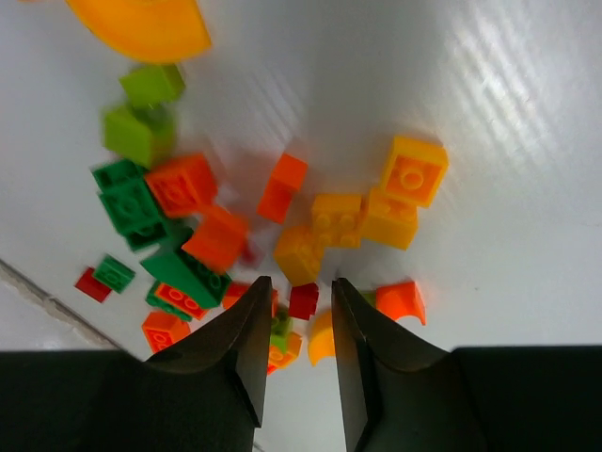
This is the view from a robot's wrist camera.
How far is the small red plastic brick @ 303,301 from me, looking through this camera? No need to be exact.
The depth is 16 centimetres.
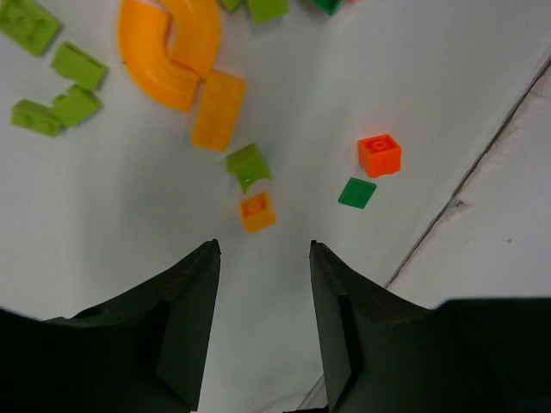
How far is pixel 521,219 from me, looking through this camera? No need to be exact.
The depth is 21 centimetres.
